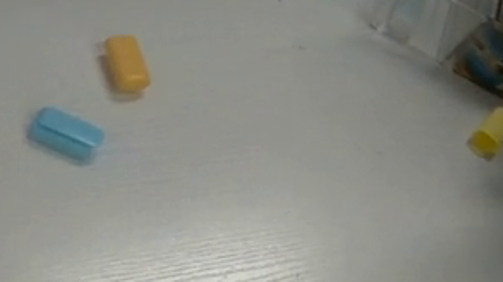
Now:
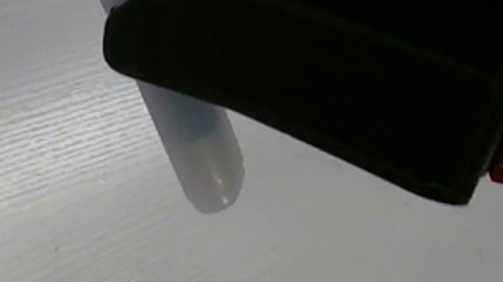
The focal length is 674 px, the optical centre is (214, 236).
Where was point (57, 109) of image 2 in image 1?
[195, 217]
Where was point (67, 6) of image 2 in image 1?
[212, 143]
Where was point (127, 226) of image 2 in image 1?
out of view
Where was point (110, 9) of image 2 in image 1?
moved
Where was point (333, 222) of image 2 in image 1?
out of view
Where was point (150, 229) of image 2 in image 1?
out of view
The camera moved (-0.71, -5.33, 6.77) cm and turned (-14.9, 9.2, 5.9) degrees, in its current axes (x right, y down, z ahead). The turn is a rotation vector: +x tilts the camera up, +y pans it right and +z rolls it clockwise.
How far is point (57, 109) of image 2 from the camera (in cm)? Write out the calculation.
Same point in image 1: (195, 217)
Lens distortion: small
Without the rotation = (195, 217) rotated by (14.9, -9.2, -5.9) degrees = (70, 42)
Parallax in y = 42 - 109 = -67 px
Pixels from centre = 42 - 236 = -194 px
Depth = (focal length * move down - pixels from centre * move ahead) / parallax = (674 * (-5.33) - (-194) * 6.77) / (-67) = (-3592.42 - (-1313.38)) / (-67) = -2279.04 / (-67) = 34.0 cm
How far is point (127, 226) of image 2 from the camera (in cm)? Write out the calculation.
Same point in image 1: out of view, so can't triangulate
Estimated depth ~ 34.8 cm
